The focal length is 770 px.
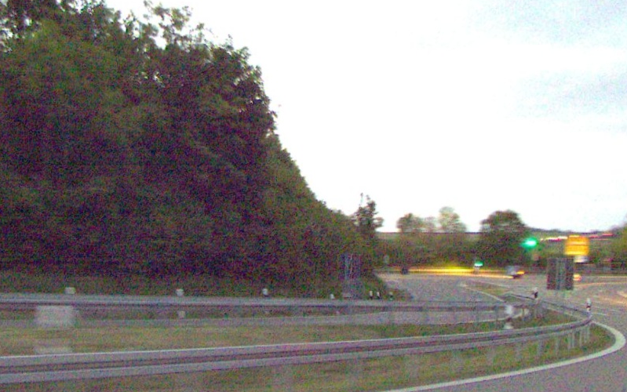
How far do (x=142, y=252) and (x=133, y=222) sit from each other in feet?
4.08

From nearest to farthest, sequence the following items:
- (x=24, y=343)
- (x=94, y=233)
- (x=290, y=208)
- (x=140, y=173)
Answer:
(x=24, y=343) < (x=94, y=233) < (x=140, y=173) < (x=290, y=208)

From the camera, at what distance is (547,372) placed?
56.1ft

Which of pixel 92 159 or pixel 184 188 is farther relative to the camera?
pixel 184 188

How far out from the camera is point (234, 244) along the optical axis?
35641 millimetres

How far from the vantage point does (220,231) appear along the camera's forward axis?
34.9 m

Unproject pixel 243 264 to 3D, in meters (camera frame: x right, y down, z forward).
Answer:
(-3.31, 3.06, 36.33)

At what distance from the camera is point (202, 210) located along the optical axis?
33640mm

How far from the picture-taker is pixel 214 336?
1502 cm

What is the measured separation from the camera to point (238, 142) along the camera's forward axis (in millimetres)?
35000

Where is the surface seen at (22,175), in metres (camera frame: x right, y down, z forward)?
(-11.83, -0.95, 30.33)

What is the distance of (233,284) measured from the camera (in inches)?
1405

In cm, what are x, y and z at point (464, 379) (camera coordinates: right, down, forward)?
(280, 336, 1524)

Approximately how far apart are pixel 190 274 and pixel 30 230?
26.6 ft

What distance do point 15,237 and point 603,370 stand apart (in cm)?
1894

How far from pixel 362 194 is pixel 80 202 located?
182 ft

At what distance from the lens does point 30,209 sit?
26619mm

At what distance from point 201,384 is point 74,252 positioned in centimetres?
1746

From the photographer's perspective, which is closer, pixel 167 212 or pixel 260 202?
pixel 167 212

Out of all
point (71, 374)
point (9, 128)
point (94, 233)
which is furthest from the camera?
point (9, 128)

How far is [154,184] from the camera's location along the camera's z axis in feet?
110

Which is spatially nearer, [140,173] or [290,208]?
[140,173]

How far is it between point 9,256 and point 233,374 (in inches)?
627
